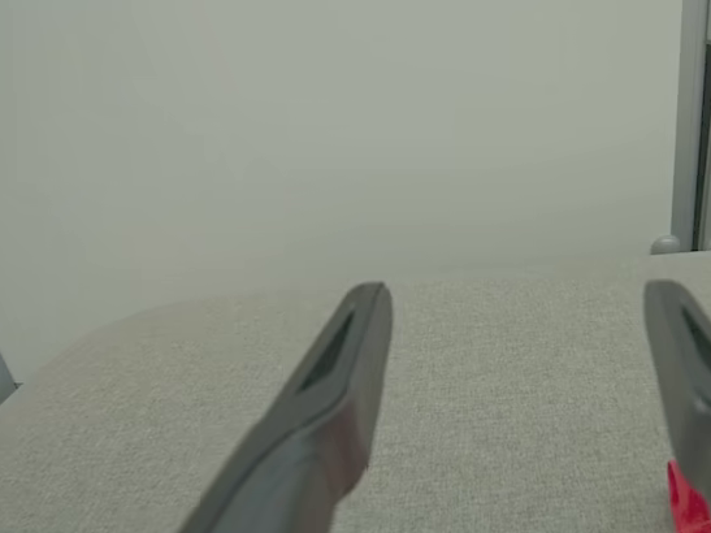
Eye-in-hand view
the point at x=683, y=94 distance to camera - 69.0 cm
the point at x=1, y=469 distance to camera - 40.9 cm
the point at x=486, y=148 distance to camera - 77.1 cm
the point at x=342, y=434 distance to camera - 8.2 cm
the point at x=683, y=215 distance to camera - 75.4 cm
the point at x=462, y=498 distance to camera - 29.0 cm
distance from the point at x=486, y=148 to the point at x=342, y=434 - 72.6 cm
